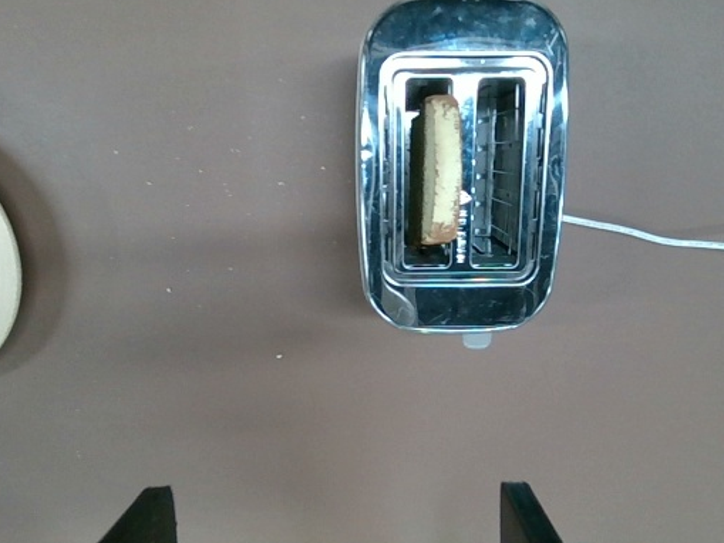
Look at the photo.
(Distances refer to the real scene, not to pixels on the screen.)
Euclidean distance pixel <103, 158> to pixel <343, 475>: 45 centimetres
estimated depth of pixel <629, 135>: 57 centimetres
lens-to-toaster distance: 43 centimetres
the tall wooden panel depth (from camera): Not in view
